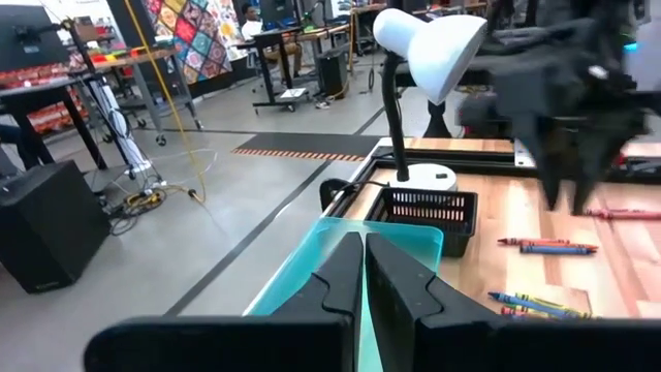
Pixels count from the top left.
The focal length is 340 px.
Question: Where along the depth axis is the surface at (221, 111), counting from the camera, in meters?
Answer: 4.99

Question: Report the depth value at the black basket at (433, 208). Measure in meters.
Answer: 0.56

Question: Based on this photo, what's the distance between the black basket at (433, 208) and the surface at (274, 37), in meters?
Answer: 4.04

